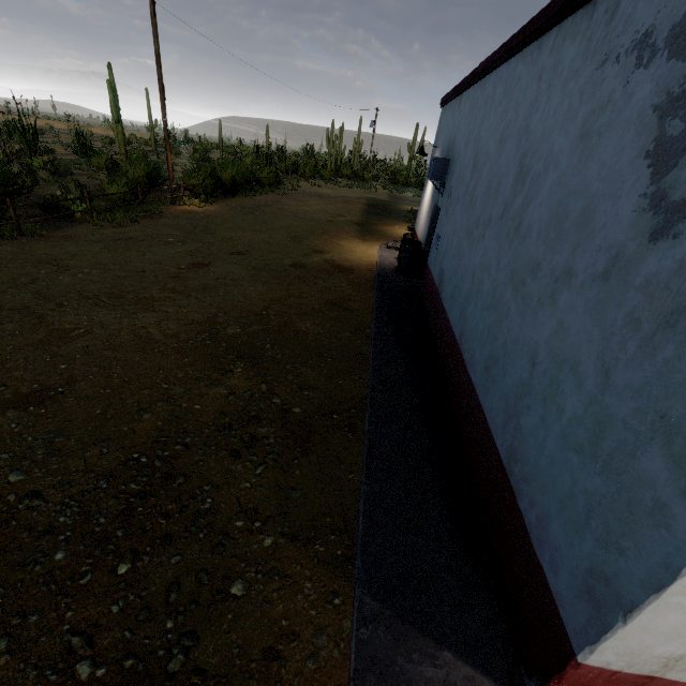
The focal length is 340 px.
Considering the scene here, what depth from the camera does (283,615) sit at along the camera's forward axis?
2.80 meters

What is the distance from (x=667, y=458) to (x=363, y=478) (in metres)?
2.84

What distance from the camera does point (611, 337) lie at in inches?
90.3

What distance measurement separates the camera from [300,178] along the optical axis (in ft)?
107

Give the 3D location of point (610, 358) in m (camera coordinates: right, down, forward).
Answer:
(1.77, 0.10, 2.27)

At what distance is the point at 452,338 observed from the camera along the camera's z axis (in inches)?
233

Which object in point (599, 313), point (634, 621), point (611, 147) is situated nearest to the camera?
point (634, 621)

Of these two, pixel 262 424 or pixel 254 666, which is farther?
pixel 262 424

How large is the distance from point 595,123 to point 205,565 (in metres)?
5.07

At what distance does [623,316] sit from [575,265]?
77 cm

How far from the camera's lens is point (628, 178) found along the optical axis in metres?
2.38

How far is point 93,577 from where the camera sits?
284 cm

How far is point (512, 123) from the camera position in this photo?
4781 mm

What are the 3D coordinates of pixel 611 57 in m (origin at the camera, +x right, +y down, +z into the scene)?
(2.19, -2.33, 2.80)

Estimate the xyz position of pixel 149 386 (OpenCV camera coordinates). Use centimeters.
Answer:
(-279, 62, 494)

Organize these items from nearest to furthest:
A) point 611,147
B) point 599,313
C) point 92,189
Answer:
point 599,313 < point 611,147 < point 92,189

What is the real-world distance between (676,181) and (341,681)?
156 inches

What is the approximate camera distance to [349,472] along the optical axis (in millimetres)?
4117

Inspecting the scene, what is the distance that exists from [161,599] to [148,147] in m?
88.6

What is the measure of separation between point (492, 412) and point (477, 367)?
2.72 feet

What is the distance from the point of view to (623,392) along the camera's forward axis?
83.4 inches

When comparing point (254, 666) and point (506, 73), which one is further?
point (506, 73)

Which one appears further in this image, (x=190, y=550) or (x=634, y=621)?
(x=190, y=550)
